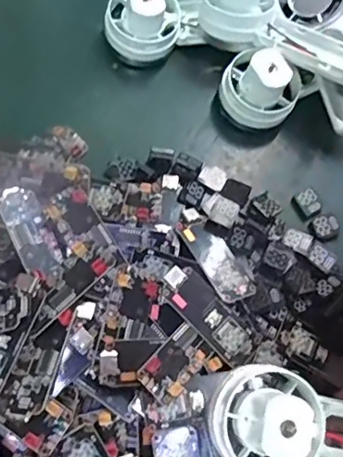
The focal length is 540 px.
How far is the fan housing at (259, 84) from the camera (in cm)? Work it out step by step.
Opposite edges: (217, 90), (302, 89)
Real size ~ 4.4 cm
Apparent size = sqrt((302 - 217)**2 + (90 - 89)**2) = 85 px
Distance from the camera = focal length * real size / apparent size = 540 * 4.4 / 85 = 28.0 cm
